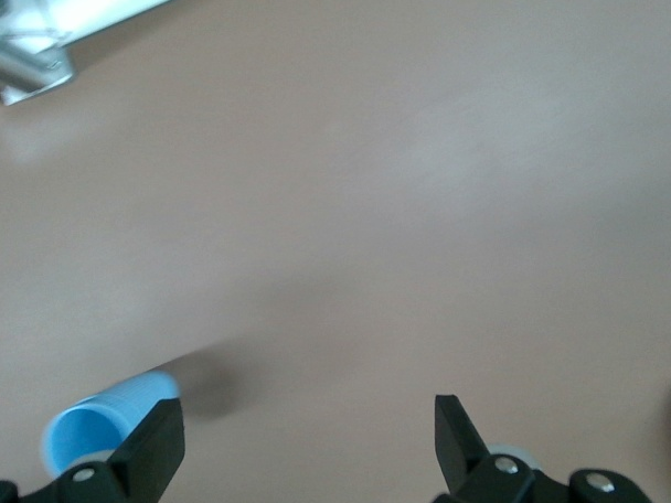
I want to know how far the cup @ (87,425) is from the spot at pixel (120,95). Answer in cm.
approx 36.0 centimetres
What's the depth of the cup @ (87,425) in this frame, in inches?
16.2 inches or so.
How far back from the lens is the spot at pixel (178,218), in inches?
19.7 inches, roughly.
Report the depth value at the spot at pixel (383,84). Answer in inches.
I'd say 18.8 inches.
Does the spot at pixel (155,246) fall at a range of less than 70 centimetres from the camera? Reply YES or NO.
YES
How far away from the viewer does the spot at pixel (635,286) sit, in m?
Its depth is about 0.479 metres.
